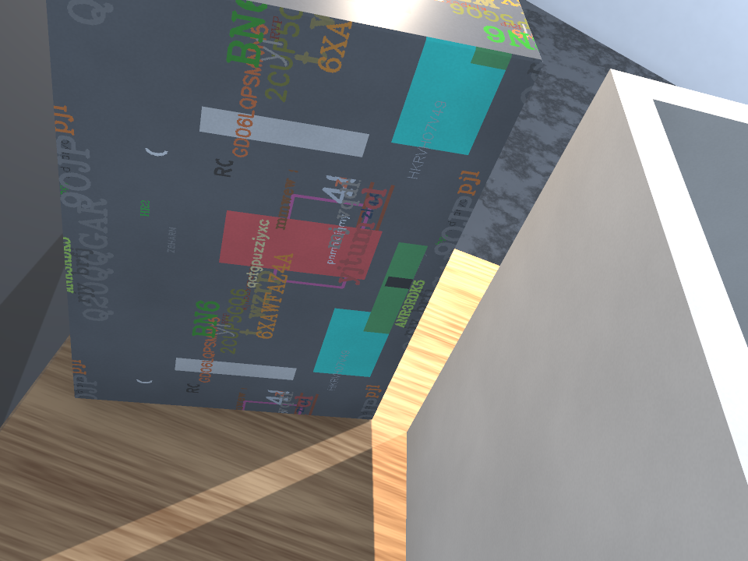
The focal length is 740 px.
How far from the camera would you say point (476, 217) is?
1885 millimetres

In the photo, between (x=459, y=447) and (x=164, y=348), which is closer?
(x=459, y=447)

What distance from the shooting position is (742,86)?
99.88 inches

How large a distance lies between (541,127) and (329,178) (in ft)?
6.890

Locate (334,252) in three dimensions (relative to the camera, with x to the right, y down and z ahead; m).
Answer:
(-0.015, -0.011, 0.287)

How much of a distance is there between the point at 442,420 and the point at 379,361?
0.134 ft

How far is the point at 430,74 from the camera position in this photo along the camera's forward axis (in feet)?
0.754

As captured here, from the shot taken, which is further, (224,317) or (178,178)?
(224,317)

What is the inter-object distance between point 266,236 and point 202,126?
0.175 ft

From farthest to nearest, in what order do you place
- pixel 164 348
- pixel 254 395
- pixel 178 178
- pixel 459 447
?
pixel 254 395 → pixel 164 348 → pixel 459 447 → pixel 178 178

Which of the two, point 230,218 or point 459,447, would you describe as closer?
point 230,218

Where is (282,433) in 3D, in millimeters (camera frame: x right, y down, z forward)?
(-45, 75, 366)

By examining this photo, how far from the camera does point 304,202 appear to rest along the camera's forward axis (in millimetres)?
266

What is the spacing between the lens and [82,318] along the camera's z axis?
0.306m

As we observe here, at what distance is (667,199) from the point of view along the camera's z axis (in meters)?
0.187

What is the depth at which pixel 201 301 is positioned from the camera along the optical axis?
11.95 inches

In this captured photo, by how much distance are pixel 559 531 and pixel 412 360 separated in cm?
22.0

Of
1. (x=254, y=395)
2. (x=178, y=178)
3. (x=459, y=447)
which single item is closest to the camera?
(x=178, y=178)

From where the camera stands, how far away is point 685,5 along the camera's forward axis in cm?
250.9

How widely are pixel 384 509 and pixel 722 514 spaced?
0.762 feet

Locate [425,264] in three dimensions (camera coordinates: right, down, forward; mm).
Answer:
(21, -6, 296)

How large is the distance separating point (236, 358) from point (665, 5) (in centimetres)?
263.7

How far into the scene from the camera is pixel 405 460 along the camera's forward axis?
1.224ft
